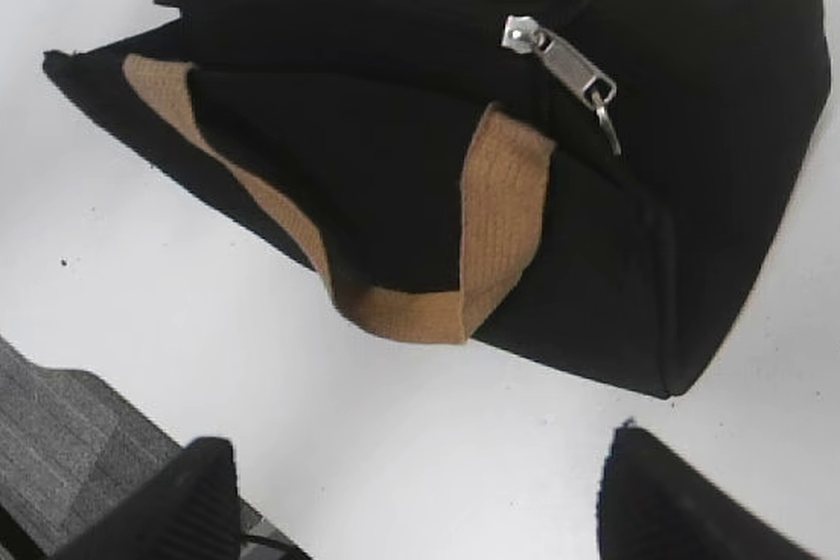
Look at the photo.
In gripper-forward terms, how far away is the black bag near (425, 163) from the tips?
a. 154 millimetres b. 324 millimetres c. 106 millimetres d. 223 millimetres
a. 154 millimetres
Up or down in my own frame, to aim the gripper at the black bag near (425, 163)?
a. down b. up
b. up
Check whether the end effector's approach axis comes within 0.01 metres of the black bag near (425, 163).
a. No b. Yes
a. No
